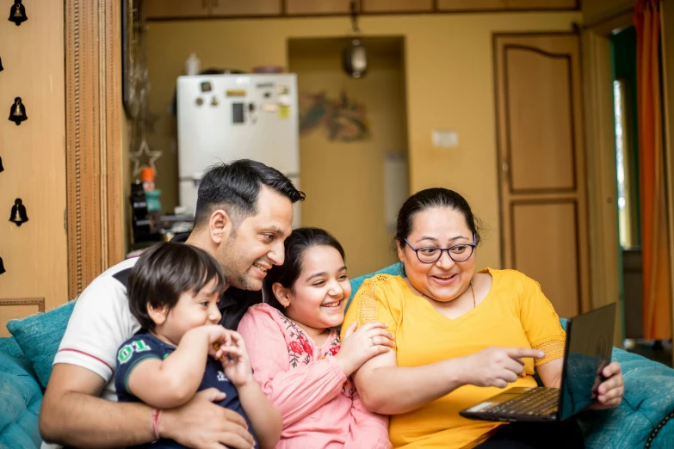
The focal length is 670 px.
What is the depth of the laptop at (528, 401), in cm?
132.1
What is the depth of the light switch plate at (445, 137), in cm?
552.0
